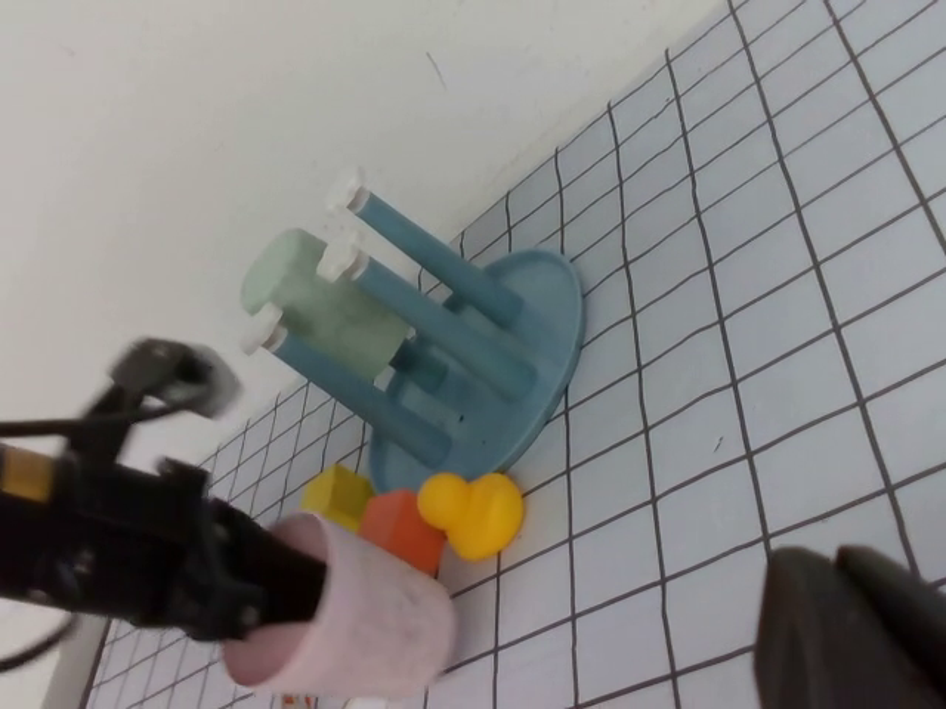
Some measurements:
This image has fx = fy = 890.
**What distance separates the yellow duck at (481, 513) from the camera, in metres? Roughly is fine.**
0.42 metres.

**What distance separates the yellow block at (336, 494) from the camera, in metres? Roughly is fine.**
0.52 metres.

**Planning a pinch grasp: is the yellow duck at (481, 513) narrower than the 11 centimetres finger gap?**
Yes.

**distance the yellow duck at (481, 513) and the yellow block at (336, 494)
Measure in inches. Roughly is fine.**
5 inches.

